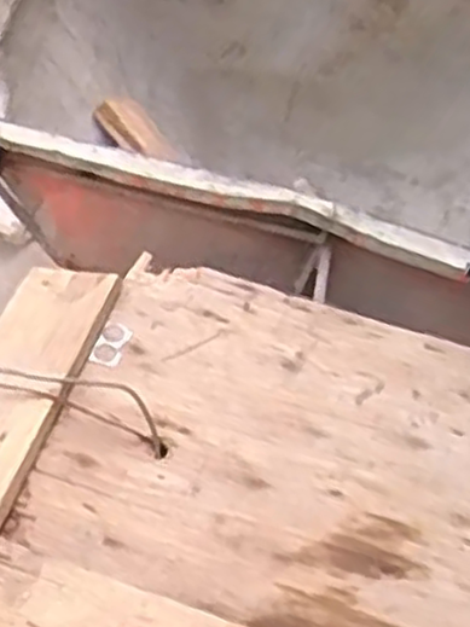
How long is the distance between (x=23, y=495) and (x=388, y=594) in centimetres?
27.3

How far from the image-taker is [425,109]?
1428mm

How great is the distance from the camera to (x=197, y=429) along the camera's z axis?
0.704 m

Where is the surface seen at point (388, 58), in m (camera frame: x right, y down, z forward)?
(0.235, -0.394, 1.386)

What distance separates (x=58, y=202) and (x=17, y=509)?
44.2 centimetres

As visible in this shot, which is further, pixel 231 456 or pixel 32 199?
pixel 32 199

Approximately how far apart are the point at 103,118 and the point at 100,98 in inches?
1.32

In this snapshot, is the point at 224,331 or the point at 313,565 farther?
the point at 224,331

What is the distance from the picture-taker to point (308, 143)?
1.495 m

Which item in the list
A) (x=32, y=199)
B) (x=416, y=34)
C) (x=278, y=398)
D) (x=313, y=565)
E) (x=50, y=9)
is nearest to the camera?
(x=313, y=565)

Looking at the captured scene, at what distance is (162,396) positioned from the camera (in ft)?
2.343

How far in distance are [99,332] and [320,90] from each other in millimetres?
830

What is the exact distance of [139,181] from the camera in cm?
88.6

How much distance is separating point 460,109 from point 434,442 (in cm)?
82.6

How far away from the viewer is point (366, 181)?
148.4cm

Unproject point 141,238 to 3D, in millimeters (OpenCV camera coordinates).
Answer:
(-107, -86, 1011)

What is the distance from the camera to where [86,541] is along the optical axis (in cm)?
63.4

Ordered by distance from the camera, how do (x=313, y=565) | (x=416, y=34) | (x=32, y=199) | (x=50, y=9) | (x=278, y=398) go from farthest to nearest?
(x=416, y=34)
(x=50, y=9)
(x=32, y=199)
(x=278, y=398)
(x=313, y=565)

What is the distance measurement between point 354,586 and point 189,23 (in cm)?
99.9

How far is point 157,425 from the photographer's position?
698 millimetres

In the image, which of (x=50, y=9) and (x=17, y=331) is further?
(x=50, y=9)

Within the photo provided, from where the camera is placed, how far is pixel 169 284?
0.797 metres

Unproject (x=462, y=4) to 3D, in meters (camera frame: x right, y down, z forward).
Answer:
(0.319, -0.437, 1.274)
